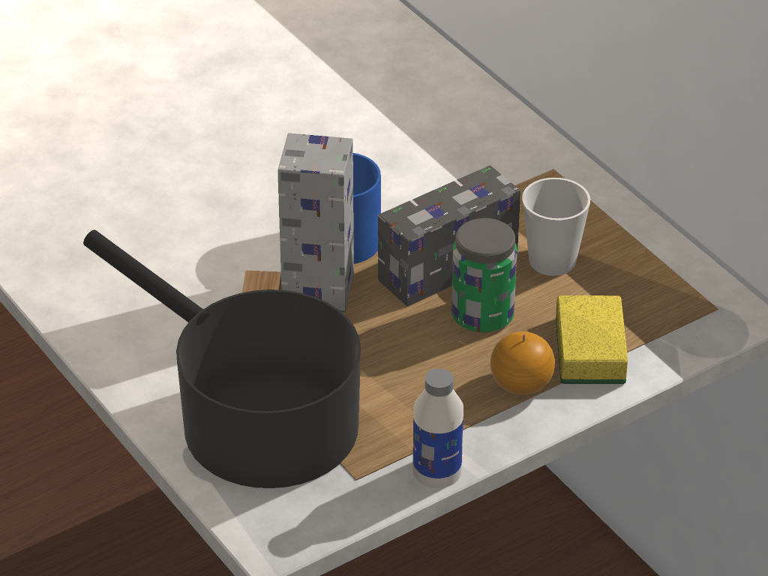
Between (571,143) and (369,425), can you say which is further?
(571,143)

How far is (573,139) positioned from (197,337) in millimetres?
857

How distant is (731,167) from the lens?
3114 mm

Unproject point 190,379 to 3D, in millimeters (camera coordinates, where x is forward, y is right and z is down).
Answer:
(2755, -215, 102)

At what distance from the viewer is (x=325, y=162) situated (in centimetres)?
278.9

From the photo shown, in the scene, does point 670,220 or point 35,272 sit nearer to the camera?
point 35,272

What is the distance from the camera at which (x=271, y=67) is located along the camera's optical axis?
3281mm

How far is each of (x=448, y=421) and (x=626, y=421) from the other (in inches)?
10.58

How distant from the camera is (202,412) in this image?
2646 mm

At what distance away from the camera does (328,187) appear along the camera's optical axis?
278.5 cm

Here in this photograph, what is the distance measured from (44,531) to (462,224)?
1.123 metres

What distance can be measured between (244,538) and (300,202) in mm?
407

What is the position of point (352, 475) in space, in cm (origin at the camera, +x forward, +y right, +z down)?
(270.0, -3.4, 20.4)

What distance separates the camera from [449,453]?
2.657 metres

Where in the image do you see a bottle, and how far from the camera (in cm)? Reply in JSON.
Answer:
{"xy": [438, 432], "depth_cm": 263.2}

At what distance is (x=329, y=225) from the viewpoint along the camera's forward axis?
2.821 m

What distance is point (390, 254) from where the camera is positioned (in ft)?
9.501

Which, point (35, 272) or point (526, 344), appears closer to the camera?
point (526, 344)
